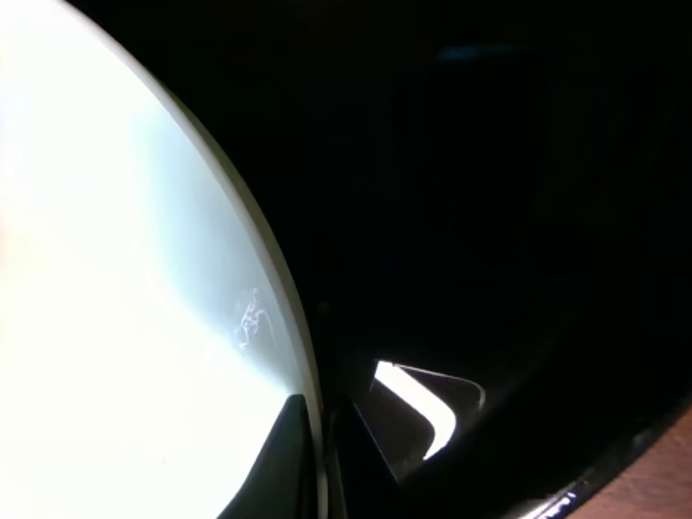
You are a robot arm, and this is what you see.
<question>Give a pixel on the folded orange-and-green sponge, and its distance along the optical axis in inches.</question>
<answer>Not in frame.</answer>
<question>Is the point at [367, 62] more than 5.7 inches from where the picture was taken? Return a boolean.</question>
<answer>False</answer>
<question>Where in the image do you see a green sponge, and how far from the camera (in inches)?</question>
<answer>Not visible.</answer>
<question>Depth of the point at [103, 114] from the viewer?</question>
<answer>4.2 inches.</answer>
